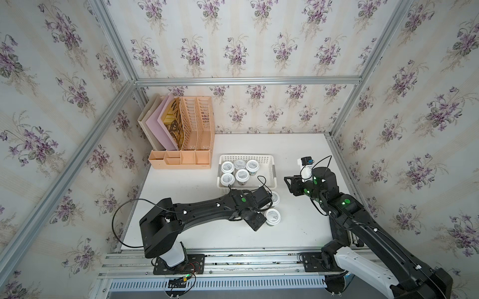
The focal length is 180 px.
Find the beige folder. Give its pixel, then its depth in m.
(155, 102), 0.955 m
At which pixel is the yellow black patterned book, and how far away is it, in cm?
(171, 119), 99.5 cm
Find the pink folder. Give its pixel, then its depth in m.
(154, 121), 0.885 m
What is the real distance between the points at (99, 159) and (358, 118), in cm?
130.3
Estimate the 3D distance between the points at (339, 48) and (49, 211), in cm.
126.4
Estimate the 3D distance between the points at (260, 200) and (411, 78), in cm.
78.3
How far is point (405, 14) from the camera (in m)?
0.740
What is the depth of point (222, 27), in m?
0.811
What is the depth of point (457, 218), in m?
0.582
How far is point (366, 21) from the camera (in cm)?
79.4
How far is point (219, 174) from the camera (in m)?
0.943
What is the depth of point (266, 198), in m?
0.633
